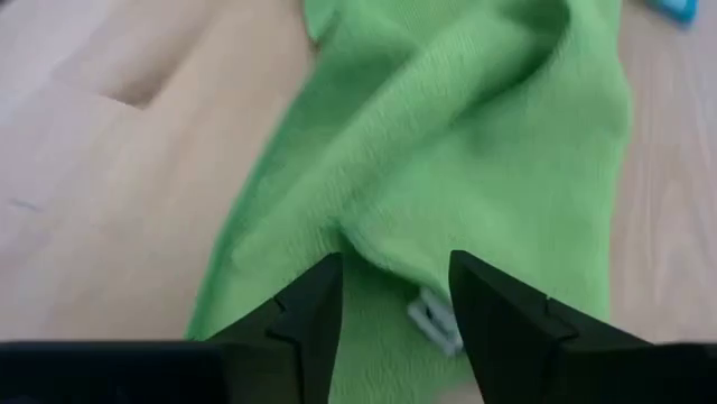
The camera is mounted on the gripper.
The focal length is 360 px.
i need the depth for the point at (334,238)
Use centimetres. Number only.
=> 12.6
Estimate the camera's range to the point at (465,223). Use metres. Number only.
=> 0.135
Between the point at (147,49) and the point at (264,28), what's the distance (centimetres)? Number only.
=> 5.7
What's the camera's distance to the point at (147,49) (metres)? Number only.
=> 0.173
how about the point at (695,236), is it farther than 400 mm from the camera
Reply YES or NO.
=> NO.
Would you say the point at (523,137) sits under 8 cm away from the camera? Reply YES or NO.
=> NO.
